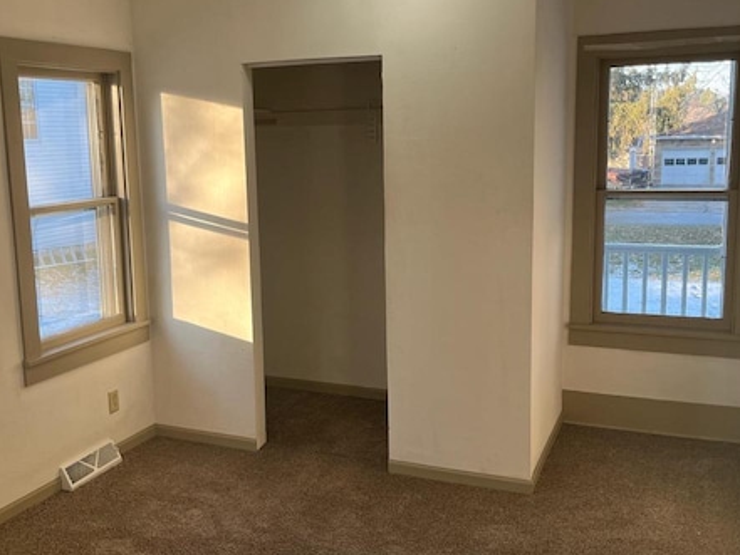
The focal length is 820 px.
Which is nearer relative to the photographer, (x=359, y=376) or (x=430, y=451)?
(x=430, y=451)

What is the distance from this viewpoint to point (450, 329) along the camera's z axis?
3.74 metres

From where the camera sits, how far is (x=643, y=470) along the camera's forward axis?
397cm

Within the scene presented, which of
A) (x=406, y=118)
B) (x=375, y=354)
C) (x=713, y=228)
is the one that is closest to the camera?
(x=406, y=118)

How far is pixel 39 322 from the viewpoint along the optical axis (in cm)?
363

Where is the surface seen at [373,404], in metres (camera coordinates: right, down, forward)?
(0.02, 0.78, 4.99)

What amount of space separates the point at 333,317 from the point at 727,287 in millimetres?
2225

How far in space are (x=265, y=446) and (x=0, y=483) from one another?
1351mm

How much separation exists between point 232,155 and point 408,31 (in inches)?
41.7

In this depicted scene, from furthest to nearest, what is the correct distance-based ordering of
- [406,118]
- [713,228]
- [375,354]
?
[375,354]
[713,228]
[406,118]

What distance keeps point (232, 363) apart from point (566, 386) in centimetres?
184

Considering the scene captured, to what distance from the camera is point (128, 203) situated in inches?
162

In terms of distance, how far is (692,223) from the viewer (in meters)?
4.30

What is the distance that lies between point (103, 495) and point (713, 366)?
3.10m

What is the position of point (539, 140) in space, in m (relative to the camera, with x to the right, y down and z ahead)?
(0.73, -0.59, 3.57)

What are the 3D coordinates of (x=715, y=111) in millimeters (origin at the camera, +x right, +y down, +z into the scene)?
(1725, -832, 4199)

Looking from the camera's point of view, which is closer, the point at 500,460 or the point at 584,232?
the point at 500,460

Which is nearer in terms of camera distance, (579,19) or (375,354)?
(579,19)

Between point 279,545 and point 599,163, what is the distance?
101 inches

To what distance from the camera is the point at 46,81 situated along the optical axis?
144 inches

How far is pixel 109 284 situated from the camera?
416cm

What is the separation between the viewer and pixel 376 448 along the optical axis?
428 centimetres

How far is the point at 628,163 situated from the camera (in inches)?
172
